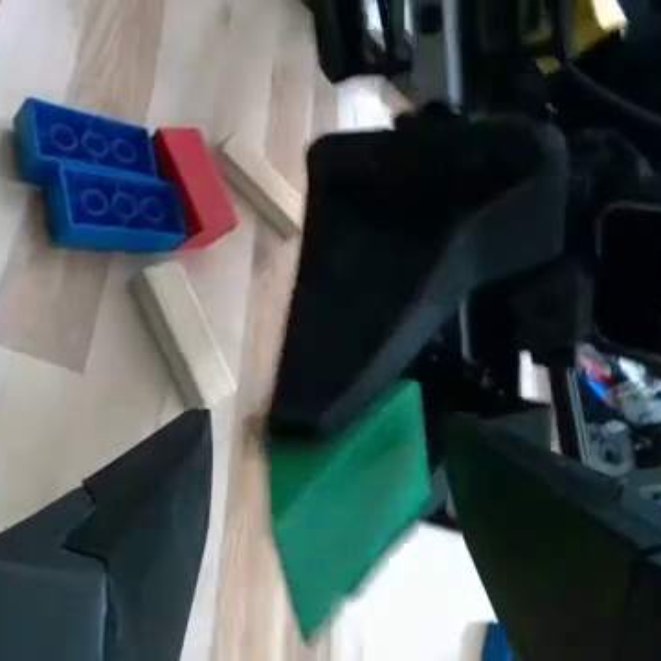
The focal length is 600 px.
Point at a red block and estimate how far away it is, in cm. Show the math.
Position in the image: (188, 168)
Edge pixels: (179, 129), (210, 240)
Size in pixels = sqrt((210 - 179)^2 + (240 - 129)^2) = 115 px
Actual size ≈ 6.3 cm
Distance = focal length * actual size / size in pixels = 600 * 6.3 / 115 = 32.9 cm
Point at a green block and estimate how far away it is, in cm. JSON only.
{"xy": [351, 480], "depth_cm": 10.3}
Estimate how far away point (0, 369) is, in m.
0.25
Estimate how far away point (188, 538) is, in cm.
8.8
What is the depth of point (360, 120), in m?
0.53
